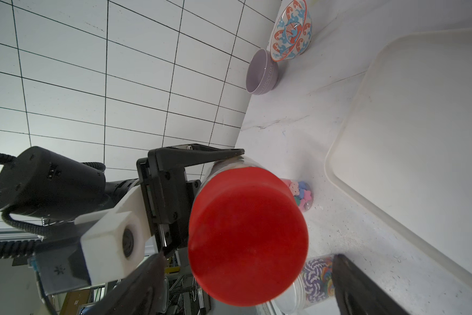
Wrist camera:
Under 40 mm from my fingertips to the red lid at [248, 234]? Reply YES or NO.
YES
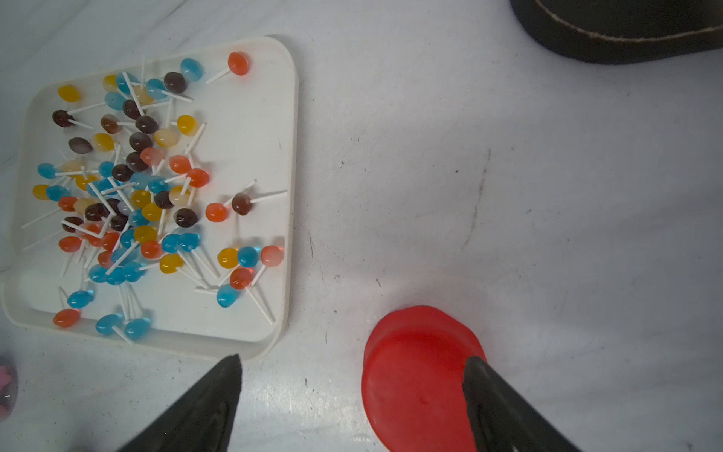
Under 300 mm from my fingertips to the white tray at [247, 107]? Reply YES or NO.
YES
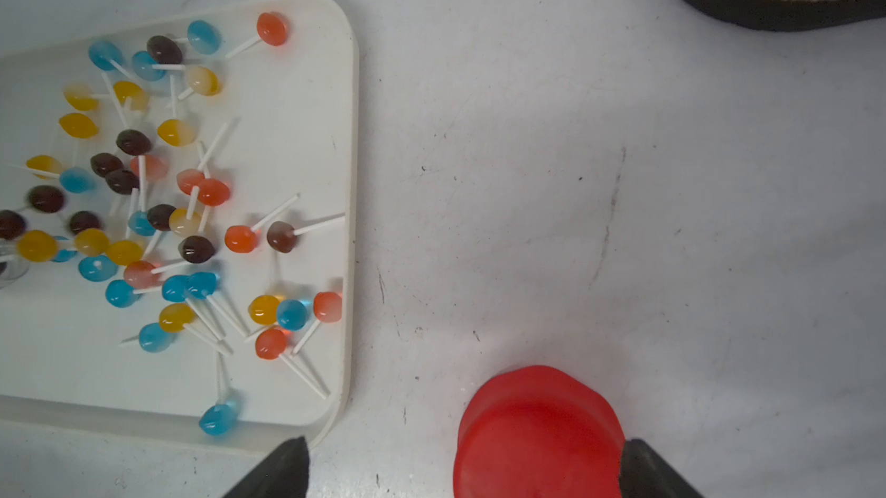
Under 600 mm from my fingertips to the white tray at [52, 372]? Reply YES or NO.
YES
